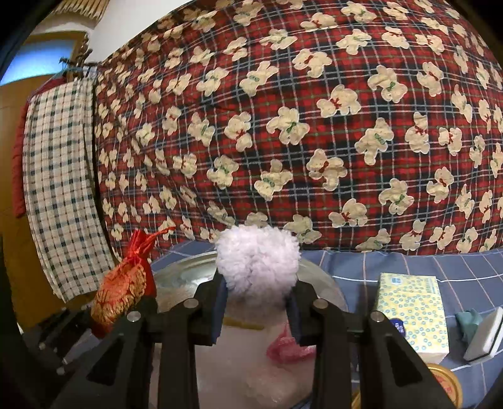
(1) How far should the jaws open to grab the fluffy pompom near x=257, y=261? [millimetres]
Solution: 44 millimetres
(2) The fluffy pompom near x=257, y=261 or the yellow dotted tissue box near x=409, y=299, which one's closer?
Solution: the fluffy pompom
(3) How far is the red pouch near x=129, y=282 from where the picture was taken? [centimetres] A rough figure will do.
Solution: 13 centimetres
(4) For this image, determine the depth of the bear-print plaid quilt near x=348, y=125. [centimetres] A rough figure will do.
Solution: 27 centimetres
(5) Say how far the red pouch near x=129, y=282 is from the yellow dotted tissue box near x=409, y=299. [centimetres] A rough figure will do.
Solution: 28 centimetres
